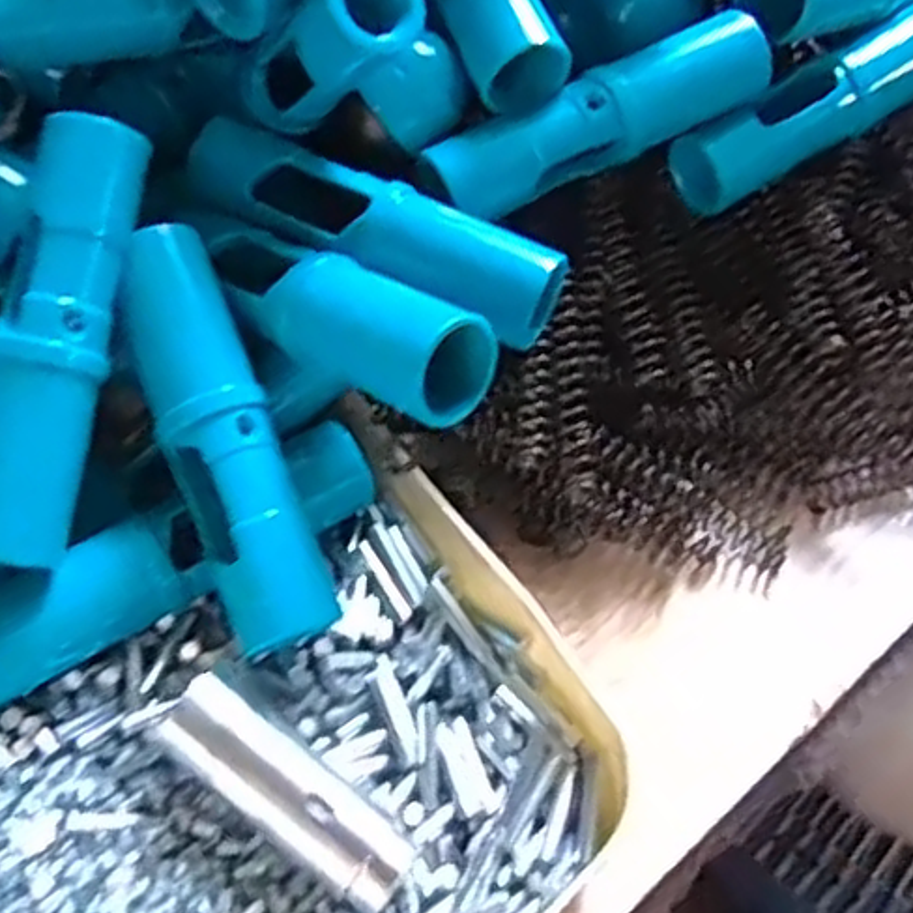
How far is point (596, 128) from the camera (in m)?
0.347
